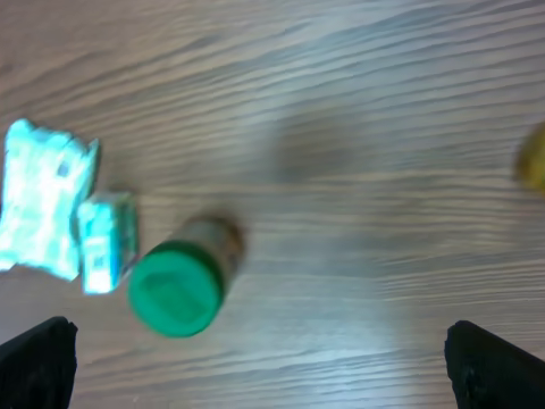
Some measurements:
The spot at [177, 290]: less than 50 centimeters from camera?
yes
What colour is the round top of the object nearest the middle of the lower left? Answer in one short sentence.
The round top is green.
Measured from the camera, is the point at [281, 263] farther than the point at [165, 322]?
yes
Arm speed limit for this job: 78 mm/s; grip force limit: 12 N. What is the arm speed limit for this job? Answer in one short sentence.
The arm speed limit is 78 mm/s.
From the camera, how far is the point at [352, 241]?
Seen from the camera, the point at [352, 241] lies at a depth of 31.4 centimeters.
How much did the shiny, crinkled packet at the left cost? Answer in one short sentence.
I can't tell its price from the photo.
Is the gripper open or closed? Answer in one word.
Open
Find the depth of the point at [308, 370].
From where the picture was taken, the point at [308, 370] is about 34.8 centimeters away.
